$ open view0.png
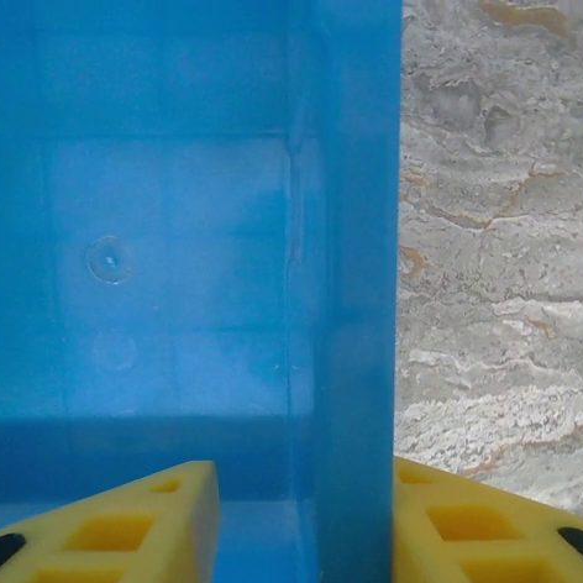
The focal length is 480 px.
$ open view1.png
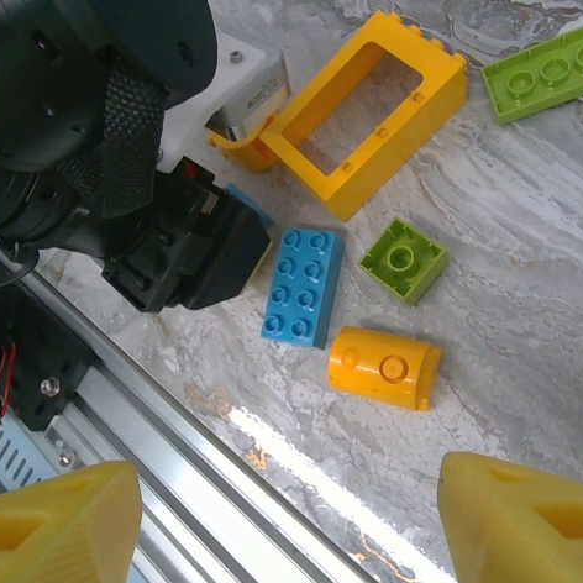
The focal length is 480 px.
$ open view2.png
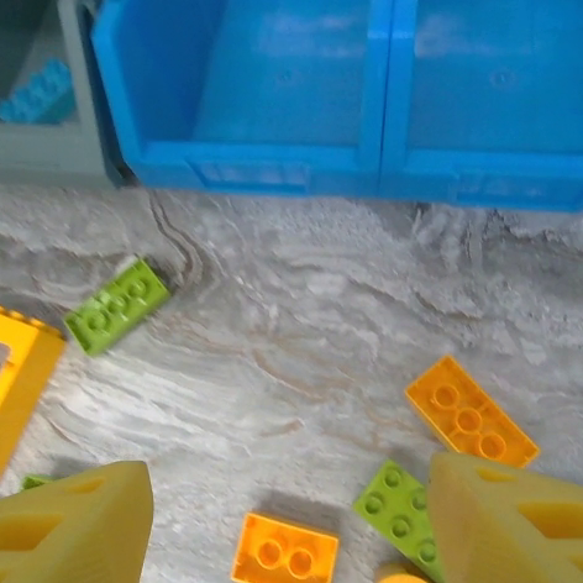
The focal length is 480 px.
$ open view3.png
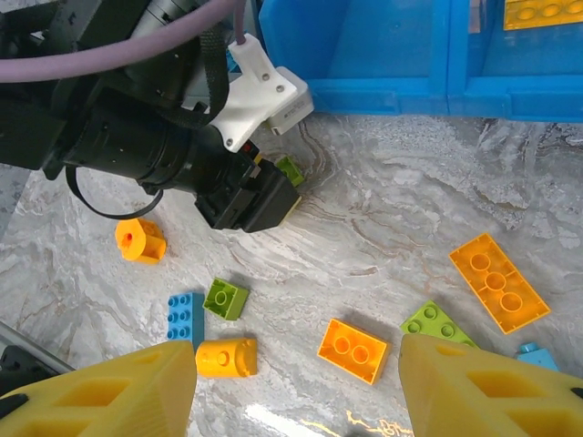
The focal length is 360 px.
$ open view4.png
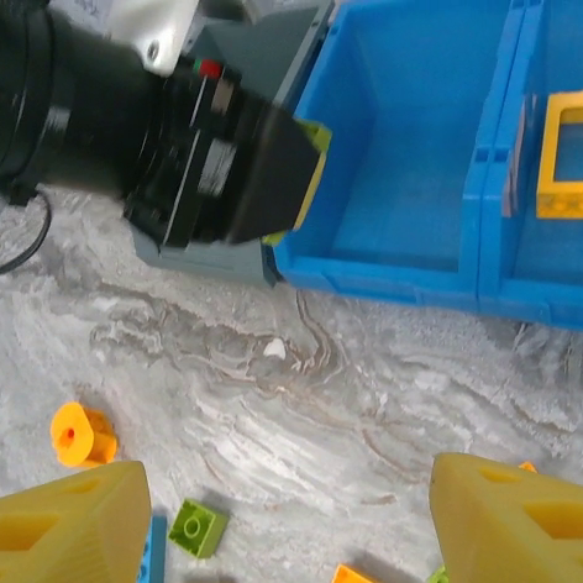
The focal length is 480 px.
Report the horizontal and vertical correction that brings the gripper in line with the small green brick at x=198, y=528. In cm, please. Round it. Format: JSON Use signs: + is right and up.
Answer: {"right_cm": -6, "up_cm": -23}
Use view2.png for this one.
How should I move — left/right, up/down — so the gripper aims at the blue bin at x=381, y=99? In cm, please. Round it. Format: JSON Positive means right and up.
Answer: {"right_cm": 5, "up_cm": 6}
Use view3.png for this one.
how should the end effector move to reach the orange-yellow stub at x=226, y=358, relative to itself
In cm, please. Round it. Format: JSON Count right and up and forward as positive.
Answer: {"right_cm": -6, "up_cm": -17, "forward_cm": 16}
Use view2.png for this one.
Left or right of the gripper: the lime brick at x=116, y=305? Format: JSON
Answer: {"estimate": "left"}
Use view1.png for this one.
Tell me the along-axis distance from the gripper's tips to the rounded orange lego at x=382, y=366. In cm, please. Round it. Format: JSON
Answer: {"estimate_cm": 12}
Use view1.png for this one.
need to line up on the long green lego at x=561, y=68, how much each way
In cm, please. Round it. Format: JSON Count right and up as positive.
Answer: {"right_cm": 14, "up_cm": 7}
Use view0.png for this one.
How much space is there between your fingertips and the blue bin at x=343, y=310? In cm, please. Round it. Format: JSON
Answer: {"estimate_cm": 5}
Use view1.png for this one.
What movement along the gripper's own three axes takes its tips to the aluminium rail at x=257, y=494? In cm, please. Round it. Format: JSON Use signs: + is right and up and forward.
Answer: {"right_cm": -1, "up_cm": -14, "forward_cm": 12}
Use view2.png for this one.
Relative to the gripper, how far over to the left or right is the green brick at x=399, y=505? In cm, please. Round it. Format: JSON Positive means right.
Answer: {"right_cm": 6}
